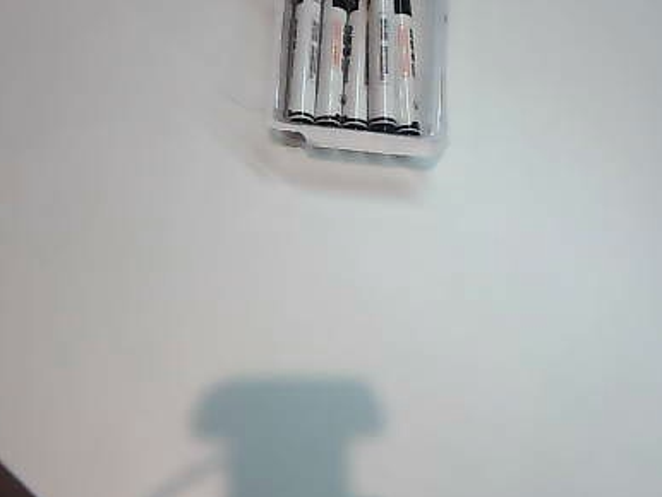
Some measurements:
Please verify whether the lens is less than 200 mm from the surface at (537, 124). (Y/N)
N
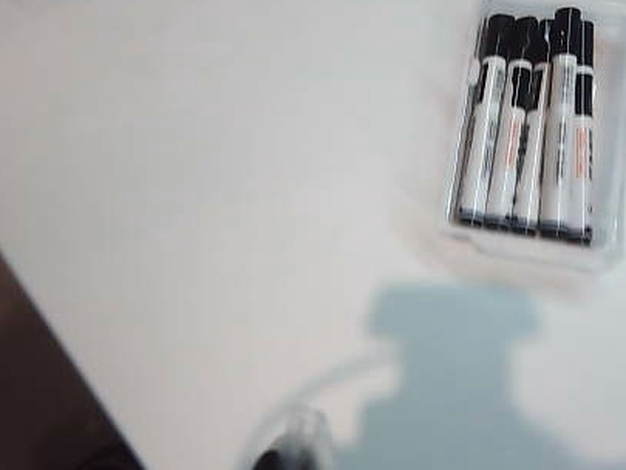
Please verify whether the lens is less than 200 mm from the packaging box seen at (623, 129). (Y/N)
N
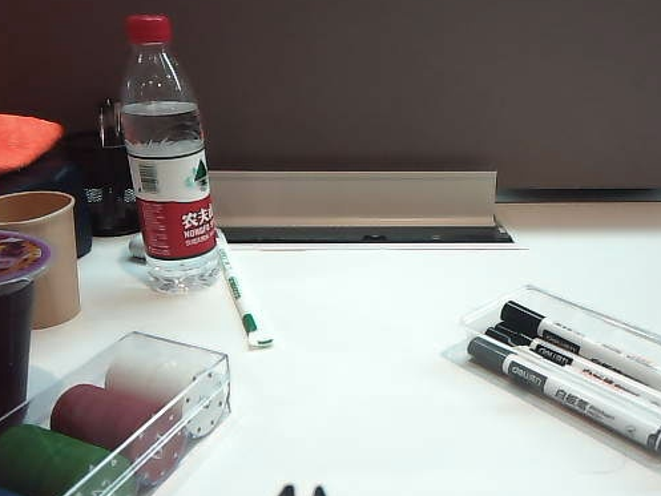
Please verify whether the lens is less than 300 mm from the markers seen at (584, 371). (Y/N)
N
